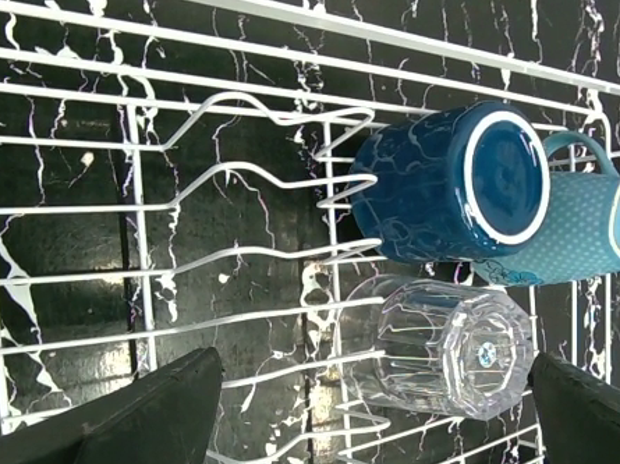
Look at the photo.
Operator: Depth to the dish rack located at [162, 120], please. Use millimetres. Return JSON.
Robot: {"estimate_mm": 282}
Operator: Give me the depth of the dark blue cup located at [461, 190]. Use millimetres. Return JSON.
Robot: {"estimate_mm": 267}
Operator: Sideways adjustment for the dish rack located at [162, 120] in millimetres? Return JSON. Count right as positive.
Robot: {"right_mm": -116}
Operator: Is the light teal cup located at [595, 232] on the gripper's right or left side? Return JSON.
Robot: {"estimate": "right"}
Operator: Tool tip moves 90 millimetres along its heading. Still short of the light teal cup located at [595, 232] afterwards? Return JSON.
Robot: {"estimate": true}
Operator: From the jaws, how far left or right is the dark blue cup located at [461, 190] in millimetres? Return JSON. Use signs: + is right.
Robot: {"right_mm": 39}
